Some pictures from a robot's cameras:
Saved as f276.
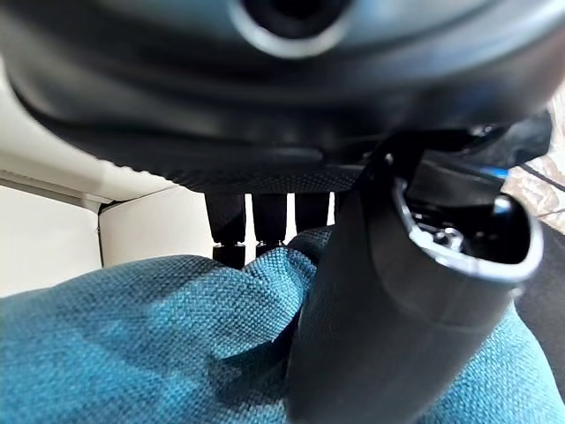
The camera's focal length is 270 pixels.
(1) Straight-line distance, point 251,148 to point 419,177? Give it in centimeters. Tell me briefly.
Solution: Close to 4.1 cm.
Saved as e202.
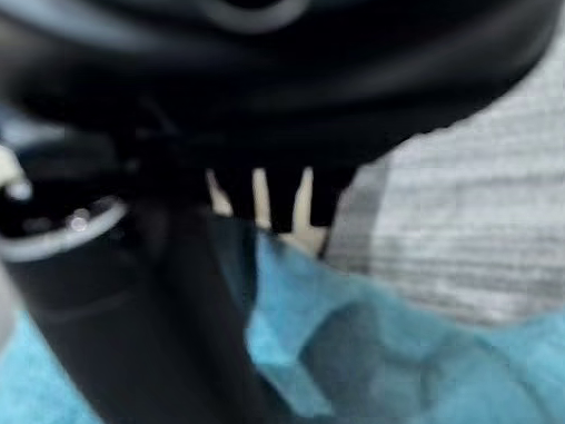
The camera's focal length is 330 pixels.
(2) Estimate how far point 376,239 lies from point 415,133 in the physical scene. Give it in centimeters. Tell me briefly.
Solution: It comes to 33.2 cm.
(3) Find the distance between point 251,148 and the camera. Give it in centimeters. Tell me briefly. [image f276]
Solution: I'd say 6.5 cm.
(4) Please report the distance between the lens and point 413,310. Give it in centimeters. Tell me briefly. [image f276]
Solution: 6.2 cm or so.
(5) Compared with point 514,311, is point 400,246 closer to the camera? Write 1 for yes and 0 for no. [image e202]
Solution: 0
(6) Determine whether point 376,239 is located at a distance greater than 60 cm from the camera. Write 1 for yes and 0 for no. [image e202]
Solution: 0
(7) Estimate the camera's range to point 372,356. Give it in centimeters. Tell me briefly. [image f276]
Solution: The camera is 7.4 cm from point 372,356.
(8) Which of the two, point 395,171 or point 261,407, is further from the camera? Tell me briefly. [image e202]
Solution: I think point 395,171.
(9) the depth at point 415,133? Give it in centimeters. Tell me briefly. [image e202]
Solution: I'd say 6.8 cm.
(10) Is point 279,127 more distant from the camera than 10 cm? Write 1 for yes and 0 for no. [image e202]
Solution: 0
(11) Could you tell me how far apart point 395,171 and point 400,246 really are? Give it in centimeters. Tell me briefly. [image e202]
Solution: About 9.4 cm apart.
